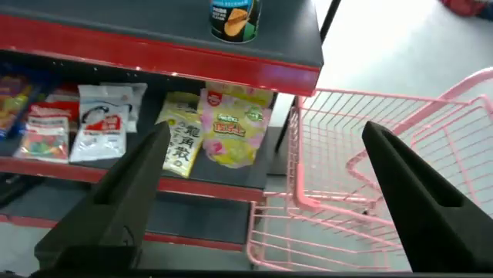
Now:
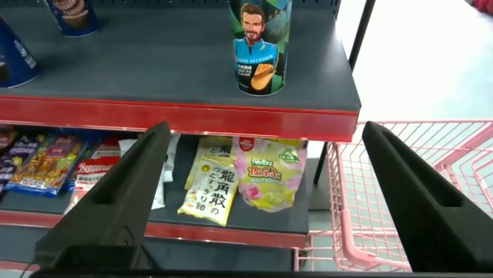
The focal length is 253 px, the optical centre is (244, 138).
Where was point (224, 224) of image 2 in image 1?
[186, 176]
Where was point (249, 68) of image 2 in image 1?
[224, 12]
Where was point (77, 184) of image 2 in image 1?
[29, 127]
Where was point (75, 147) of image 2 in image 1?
[26, 88]
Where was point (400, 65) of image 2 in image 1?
[368, 45]
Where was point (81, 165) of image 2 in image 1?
[33, 107]
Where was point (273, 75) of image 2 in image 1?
[247, 22]
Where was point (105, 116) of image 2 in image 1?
[67, 45]
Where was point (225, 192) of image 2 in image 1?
[189, 146]
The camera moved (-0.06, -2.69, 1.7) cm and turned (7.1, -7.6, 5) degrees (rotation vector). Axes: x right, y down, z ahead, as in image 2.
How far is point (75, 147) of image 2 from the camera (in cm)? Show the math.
Same point in image 1: (26, 88)
Lens distortion: small
Without the rotation = (26, 88) rotated by (-7.1, 7.6, -5) degrees = (79, 139)
Disparity in y = 139 - 147 = -8 px, too small to triangulate
Estimated depth: about 77.9 cm
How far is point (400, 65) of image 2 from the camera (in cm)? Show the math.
Same point in image 1: (368, 45)
Lens distortion: small
Without the rotation = (368, 45) rotated by (-7.1, 7.6, -5) degrees = (399, 62)
Disparity in y = 62 - 65 = -3 px, too small to triangulate
Estimated depth: about 179.7 cm
